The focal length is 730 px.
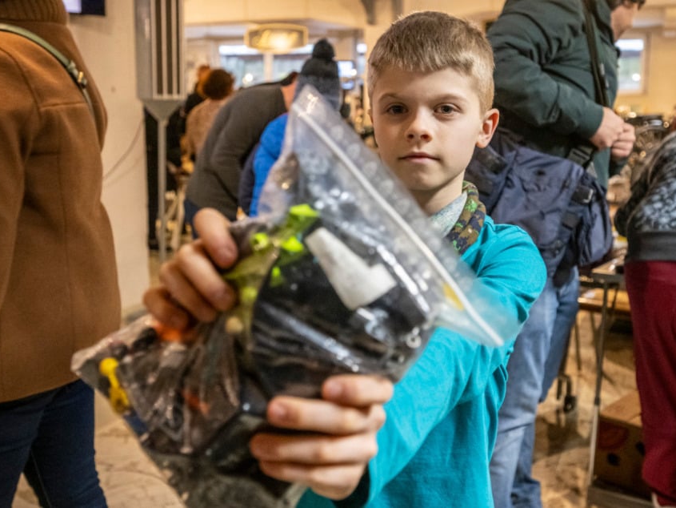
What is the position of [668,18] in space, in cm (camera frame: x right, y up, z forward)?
(463, 329, 1023)

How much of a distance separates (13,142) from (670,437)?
1.79 m

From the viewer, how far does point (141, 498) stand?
231 centimetres

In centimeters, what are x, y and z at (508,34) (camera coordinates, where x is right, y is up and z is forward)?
(43, 55, 182)

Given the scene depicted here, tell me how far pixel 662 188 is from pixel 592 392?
179 cm

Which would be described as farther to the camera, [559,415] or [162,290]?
[559,415]

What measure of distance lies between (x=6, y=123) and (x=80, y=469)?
28.1 inches

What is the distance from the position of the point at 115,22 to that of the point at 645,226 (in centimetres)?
267

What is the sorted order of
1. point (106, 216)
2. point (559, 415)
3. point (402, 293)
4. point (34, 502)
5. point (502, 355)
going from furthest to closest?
point (559, 415)
point (34, 502)
point (106, 216)
point (502, 355)
point (402, 293)

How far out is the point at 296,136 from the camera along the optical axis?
1.58 ft

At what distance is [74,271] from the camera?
134 centimetres

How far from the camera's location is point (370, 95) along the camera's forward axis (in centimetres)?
98

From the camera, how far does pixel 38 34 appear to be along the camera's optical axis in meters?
1.30

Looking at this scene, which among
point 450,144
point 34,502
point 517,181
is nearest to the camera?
point 450,144

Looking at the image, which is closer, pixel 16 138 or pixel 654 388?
pixel 16 138

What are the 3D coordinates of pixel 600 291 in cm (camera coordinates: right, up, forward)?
(141, -20, 391)

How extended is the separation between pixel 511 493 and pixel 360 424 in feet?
5.90

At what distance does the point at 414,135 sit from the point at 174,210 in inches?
249

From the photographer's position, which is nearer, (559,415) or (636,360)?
(636,360)

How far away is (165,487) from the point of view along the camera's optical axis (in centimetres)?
238

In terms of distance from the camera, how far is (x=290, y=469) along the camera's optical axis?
465 mm

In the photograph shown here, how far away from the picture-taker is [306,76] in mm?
2351

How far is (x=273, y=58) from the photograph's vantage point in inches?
564
